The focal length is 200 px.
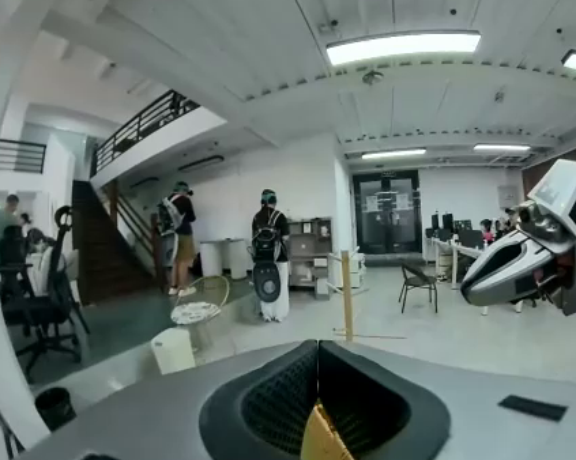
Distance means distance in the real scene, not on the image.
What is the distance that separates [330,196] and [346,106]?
1.426 metres

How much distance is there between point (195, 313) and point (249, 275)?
7.251 ft

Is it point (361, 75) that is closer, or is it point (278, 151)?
point (361, 75)

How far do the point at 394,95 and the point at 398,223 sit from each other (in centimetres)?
328.0

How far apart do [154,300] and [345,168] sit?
164.32 inches

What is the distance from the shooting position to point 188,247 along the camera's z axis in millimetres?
2803

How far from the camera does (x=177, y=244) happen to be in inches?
104.70

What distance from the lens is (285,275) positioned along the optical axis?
97.67 inches

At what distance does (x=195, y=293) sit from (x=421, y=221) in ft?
16.788

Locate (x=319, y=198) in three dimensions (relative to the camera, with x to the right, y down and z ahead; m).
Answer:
(0.524, -0.547, 3.430)

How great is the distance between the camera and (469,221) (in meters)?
2.652

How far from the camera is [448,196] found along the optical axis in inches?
167.16

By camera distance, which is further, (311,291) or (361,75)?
(311,291)

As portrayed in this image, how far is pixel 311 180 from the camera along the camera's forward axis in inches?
136.57

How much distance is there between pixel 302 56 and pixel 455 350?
314.8 cm

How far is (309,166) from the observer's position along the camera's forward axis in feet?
11.377

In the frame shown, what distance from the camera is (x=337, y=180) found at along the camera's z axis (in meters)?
3.398

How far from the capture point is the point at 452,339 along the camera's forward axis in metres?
1.431

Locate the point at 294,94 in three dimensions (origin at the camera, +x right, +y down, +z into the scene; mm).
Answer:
(47, -1625, 2233)

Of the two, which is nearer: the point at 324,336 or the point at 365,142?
the point at 324,336

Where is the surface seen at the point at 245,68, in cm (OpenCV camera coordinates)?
(-48.9, -171.7, 189.6)
